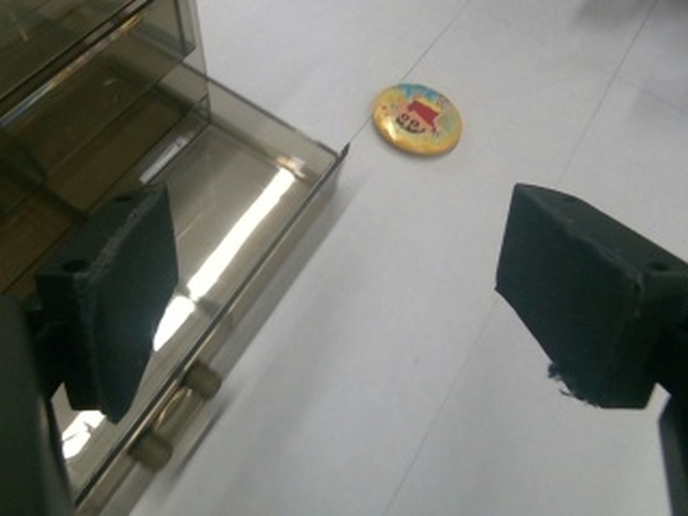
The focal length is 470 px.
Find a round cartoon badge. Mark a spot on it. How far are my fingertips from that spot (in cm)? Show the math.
Where the fingertips would meet: at (330, 238), depth ≈ 10.8 cm
Round cartoon badge: at (416, 115), depth ≈ 22.1 cm
Ahead = object depth - fingertip depth = 22.1 - 10.8 = 11.3 cm
Right of the fingertips ≈ 4.6 cm
Down from the fingertips ≈ -6.3 cm
Distance = √(ahead² + right² + down²) = √(11.3² + 4.6² + (-6.3)²) = 13.7 cm
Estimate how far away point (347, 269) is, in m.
0.190
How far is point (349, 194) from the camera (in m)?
0.206
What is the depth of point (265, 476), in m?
0.155
